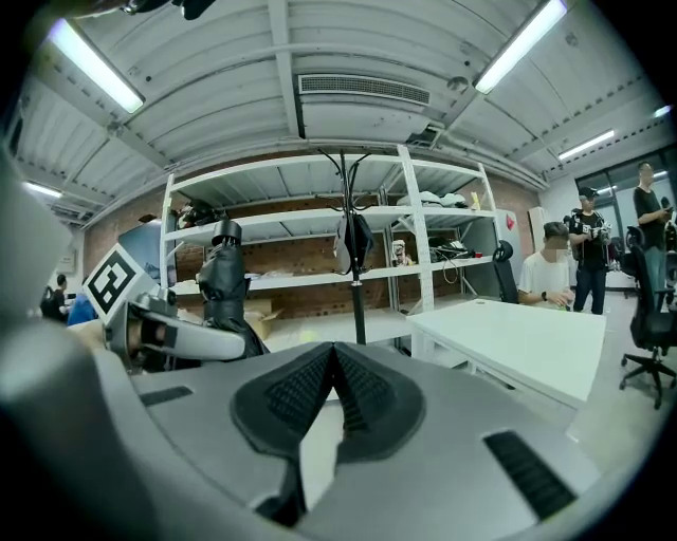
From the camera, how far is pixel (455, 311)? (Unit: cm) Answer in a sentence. From the lens, pixel (455, 311) is about 76.3 cm away.
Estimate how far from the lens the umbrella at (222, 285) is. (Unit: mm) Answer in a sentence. From the lens, the umbrella at (222, 285) is about 149 mm away.
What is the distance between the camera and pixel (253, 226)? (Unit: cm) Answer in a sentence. Looking through the camera, pixel (253, 226) is about 107.0 cm away.
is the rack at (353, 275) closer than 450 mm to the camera no
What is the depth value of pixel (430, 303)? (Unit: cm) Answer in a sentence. Along the camera's viewing axis, pixel (430, 303) is 103.9 cm out.
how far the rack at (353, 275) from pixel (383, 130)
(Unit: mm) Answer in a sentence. The 3D distance between the rack at (353, 275) and pixel (383, 130) comes to 1771 mm.
